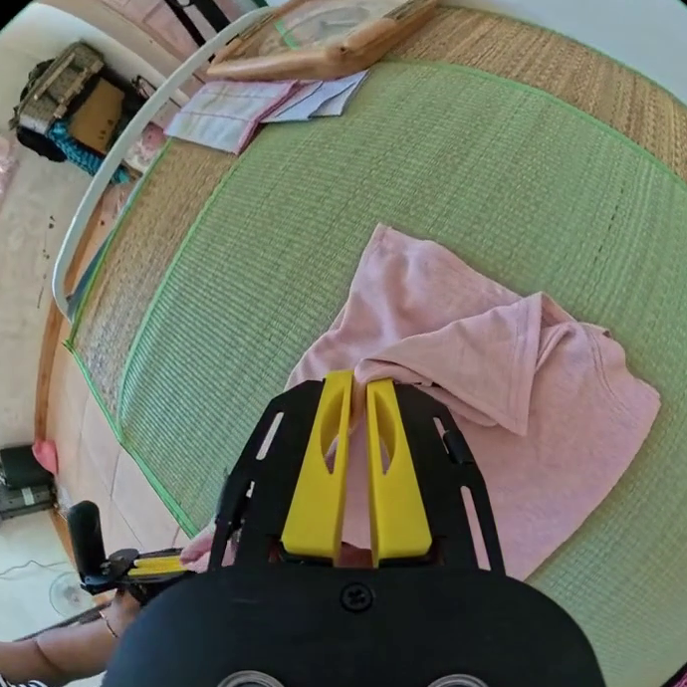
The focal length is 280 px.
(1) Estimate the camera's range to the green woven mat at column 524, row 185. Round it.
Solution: 0.22 meters.
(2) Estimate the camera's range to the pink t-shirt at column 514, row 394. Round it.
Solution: 0.17 meters.
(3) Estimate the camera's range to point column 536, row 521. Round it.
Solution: 0.17 meters.
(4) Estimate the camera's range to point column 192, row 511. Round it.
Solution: 0.28 meters.
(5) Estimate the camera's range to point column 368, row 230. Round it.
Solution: 0.26 meters.
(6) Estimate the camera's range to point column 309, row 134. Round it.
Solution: 0.31 meters.
